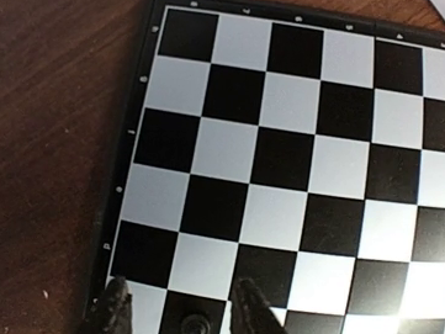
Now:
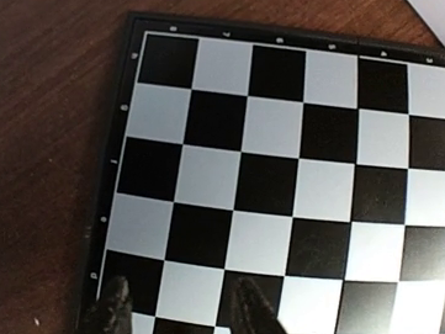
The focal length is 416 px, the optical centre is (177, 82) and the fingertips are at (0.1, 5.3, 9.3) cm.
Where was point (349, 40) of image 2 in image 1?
[366, 21]
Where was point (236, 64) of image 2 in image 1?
[255, 40]
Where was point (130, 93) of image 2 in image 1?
[149, 65]
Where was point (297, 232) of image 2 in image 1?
[312, 208]
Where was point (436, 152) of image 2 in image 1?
out of view
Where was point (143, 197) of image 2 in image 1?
[159, 168]
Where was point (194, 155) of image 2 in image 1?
[211, 128]
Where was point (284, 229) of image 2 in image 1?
[299, 205]
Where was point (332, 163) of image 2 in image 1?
[348, 141]
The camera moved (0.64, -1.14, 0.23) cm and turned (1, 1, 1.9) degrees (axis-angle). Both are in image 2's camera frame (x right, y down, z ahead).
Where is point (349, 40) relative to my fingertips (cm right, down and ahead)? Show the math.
Match in image 1: (366, 21)
Lens distortion: too large to triangulate
Estimated depth ≈ 23.3 cm
Right of the camera ≈ 10.3 cm
Down from the camera ≈ -2.5 cm
Offset = (right, down, depth) - fingertips = (10.3, -2.5, 23.3) - (0.1, 5.3, 9.3) = (10.2, -7.8, 14.0) cm
If I closed now, would that point be between the fingertips? no
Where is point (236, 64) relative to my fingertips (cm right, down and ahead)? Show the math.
Match in image 1: (255, 40)
Lens distortion: small
With the camera's turn undone = (255, 40) rotated by (-1, -1, -1.9) degrees = (246, 45)
Shift in y = 45 - 64 = -19 px
Pixels from centre = 45 - 82 = -37 px
Depth = (focal length * move down - pixels from centre * move ahead) / shift = (416 * (-1.14) - (-37) * 0.23) / (-19) = (-474.24 - (-8.51)) / (-19) = -465.73 / (-19) = 24.5 cm
Right of the camera = (x - centre x) * depth / focal length = (236 - 177) * 24.5 / 416 = 3.5 cm
Down from the camera = (y - centre y) * depth / focal length = (64 - 82) * 24.5 / 416 = -1.1 cm
Offset = (right, down, depth) - fingertips = (3.5, -1.1, 24.5) - (0.1, 5.3, 9.3) = (3.4, -6.4, 15.2) cm
If I closed now, would that point be between the fingertips? no
